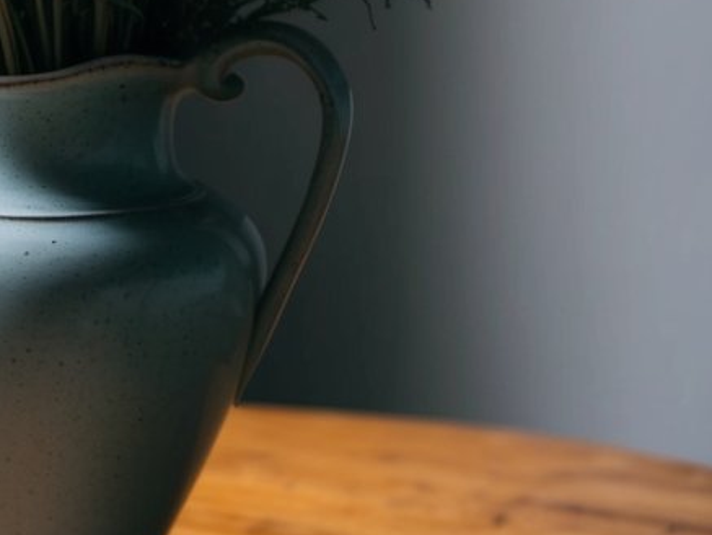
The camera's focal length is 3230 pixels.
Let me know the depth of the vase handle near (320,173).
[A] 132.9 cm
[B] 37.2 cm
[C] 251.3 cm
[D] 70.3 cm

A

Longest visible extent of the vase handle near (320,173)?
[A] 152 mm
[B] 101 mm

A

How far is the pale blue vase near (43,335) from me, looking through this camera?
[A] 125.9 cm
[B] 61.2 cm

A

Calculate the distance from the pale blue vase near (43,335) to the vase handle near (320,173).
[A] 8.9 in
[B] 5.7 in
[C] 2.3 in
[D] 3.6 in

B

